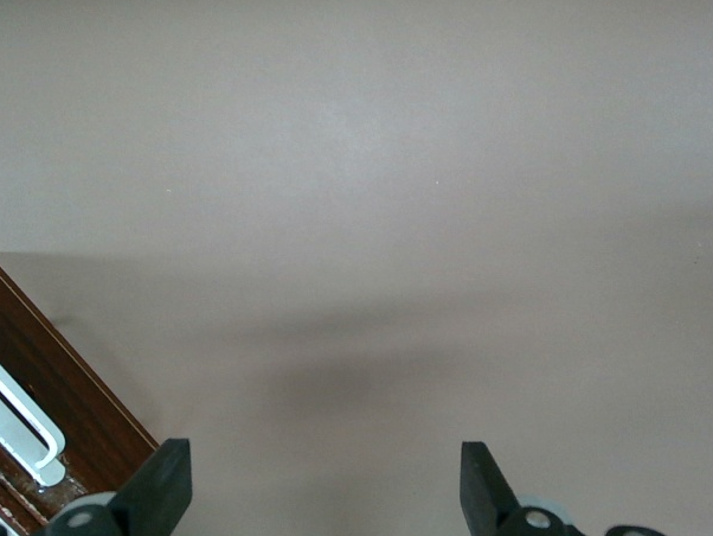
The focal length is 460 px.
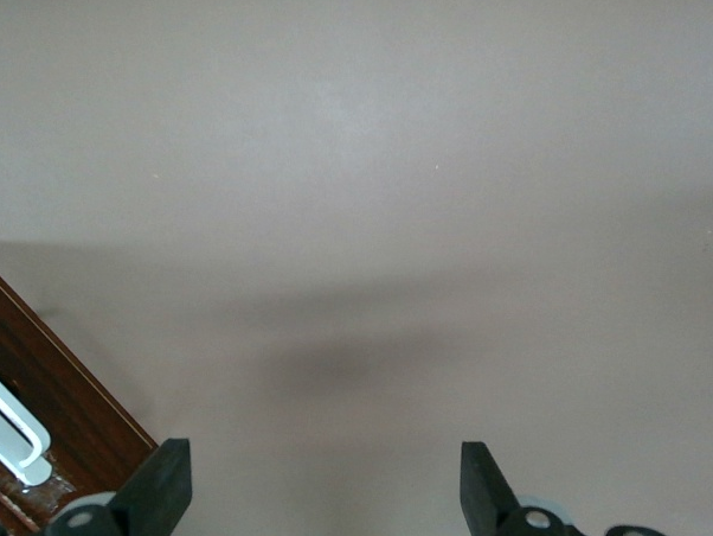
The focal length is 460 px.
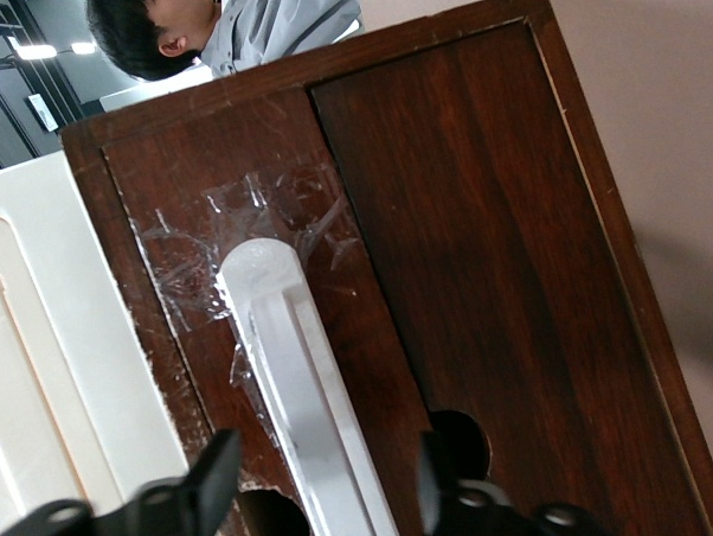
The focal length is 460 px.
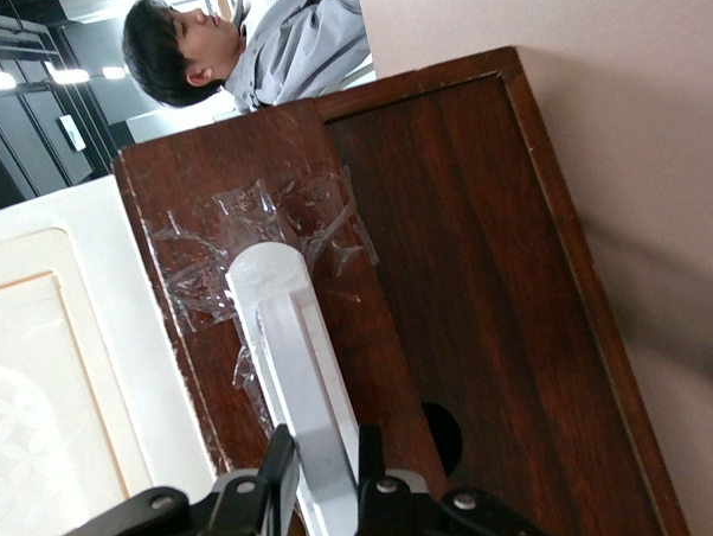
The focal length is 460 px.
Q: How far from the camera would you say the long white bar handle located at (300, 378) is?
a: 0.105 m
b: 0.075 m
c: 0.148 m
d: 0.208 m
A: c
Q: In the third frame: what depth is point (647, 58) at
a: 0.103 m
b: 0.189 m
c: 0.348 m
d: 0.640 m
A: b
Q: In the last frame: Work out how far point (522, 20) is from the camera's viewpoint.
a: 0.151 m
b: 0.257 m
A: b
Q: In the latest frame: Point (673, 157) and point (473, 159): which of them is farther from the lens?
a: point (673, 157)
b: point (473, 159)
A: b
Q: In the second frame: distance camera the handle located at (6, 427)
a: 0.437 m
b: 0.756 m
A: a
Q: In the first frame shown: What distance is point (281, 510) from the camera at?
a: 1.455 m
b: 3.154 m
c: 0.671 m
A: c
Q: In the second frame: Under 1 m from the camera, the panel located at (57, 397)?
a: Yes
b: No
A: a
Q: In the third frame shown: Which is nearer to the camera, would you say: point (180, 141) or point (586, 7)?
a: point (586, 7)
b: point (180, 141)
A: b
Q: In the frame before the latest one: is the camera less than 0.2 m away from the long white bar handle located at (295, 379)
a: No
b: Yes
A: b
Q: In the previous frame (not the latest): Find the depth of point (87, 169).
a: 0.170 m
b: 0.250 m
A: a
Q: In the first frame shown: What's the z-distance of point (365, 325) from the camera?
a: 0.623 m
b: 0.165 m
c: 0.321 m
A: a
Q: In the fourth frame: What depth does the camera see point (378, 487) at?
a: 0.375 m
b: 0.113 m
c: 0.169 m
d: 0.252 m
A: b
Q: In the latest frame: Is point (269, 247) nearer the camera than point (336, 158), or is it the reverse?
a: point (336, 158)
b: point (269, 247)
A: b
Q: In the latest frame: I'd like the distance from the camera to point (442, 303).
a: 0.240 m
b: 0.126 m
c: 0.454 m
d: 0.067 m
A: a
